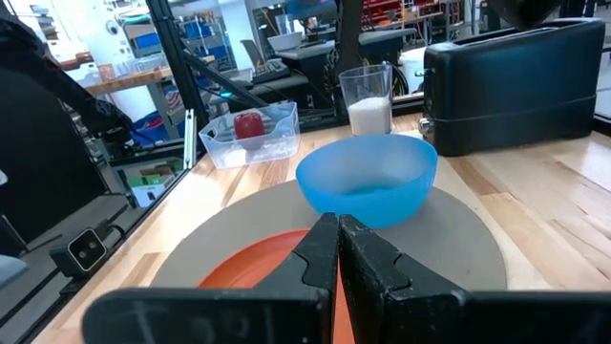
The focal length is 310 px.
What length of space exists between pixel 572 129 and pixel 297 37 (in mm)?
1350

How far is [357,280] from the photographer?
0.078m

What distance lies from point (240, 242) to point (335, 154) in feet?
0.596

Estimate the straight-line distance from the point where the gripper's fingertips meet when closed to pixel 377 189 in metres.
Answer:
0.350

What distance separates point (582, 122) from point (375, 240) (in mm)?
539

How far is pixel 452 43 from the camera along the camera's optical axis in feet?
1.613

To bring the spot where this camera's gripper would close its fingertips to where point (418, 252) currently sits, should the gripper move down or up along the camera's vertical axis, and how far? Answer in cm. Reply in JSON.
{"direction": "down", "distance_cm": 6.2}

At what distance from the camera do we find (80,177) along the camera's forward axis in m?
3.028

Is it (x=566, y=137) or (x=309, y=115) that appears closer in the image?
(x=566, y=137)

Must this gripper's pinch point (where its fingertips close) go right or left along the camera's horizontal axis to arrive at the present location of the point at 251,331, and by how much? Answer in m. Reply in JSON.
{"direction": "left", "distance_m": 0.017}

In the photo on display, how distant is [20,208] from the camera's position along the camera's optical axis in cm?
248.1

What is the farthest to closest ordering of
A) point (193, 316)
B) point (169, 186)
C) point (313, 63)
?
1. point (313, 63)
2. point (169, 186)
3. point (193, 316)

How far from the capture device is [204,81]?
739mm

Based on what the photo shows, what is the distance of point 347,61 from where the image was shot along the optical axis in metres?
0.631

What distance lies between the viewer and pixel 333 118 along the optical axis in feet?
2.484

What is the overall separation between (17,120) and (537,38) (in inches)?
134.89

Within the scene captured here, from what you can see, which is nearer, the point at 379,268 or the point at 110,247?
the point at 379,268

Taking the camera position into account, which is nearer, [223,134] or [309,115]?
[223,134]

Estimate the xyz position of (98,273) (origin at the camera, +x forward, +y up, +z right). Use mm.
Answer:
(399, -129, -276)

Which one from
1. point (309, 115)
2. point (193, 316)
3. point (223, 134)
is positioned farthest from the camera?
point (309, 115)

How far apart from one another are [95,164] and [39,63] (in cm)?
310.2

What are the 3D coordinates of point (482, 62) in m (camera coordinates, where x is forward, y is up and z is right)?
(0.427, 0.155, 0.239)

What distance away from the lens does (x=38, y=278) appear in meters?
2.045

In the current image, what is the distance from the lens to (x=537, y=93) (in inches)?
17.22

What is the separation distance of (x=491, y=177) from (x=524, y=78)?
149 mm

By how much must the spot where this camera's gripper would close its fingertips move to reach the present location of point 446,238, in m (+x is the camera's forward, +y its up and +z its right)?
(0.219, -0.050, 0.133)

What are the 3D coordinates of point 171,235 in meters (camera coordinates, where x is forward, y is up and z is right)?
(0.451, -0.090, -0.204)
